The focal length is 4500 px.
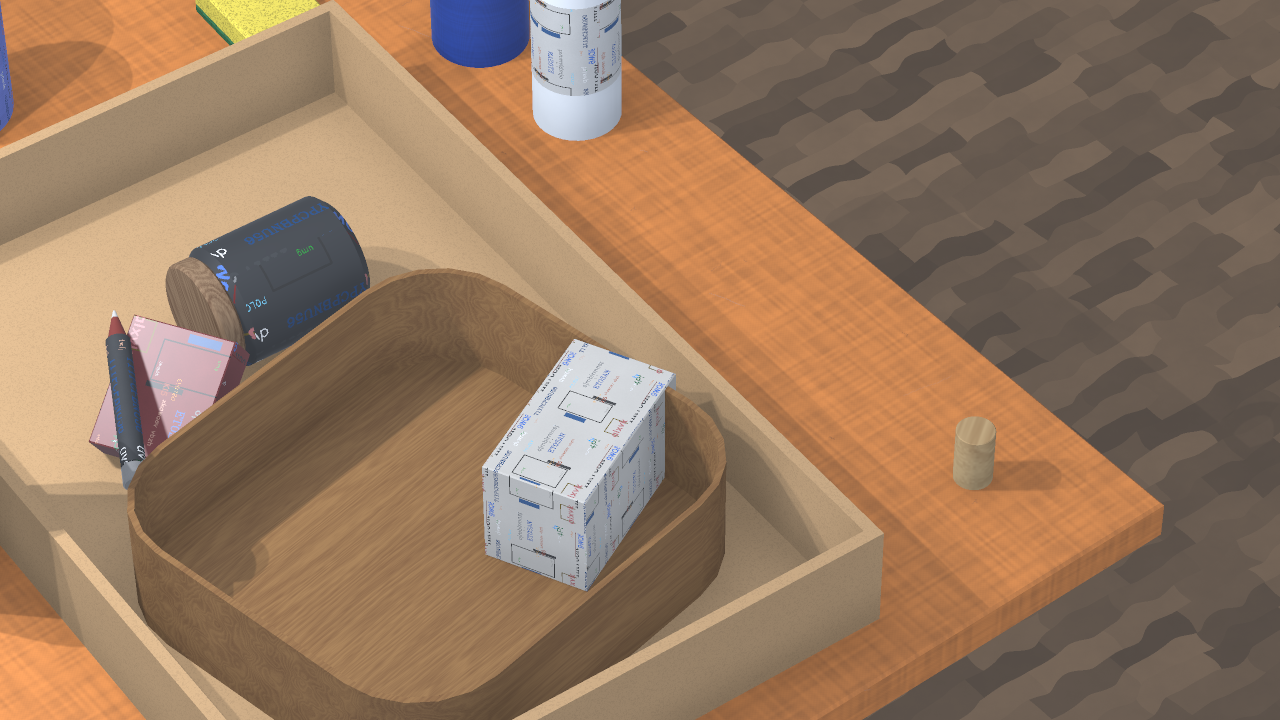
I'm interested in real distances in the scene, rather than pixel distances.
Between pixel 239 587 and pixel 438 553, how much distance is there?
12.2 cm

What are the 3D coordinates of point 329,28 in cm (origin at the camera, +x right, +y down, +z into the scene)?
(-20.7, -22.1, 300.1)

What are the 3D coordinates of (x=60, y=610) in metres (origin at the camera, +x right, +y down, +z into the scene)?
(-0.348, 0.150, 2.700)

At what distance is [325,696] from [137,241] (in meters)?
0.469

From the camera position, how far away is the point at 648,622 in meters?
2.677

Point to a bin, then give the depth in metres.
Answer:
[380, 520], 2.754 metres

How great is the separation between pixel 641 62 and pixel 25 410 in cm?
141.3

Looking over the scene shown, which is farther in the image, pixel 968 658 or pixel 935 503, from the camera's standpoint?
pixel 968 658

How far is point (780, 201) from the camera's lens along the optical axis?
2967mm

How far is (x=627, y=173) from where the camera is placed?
9.799ft

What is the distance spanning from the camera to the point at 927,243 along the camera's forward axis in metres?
3.976

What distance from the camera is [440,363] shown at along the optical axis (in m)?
2.851

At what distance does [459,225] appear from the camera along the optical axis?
294.7 cm

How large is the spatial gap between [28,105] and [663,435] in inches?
22.01

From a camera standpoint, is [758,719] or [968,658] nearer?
[758,719]

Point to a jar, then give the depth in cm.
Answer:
(270, 278), 280.6 cm

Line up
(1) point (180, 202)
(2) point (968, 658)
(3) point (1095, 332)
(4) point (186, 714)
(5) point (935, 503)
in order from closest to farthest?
(4) point (186, 714)
(5) point (935, 503)
(1) point (180, 202)
(2) point (968, 658)
(3) point (1095, 332)

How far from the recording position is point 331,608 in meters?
2.703

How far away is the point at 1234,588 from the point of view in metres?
3.682
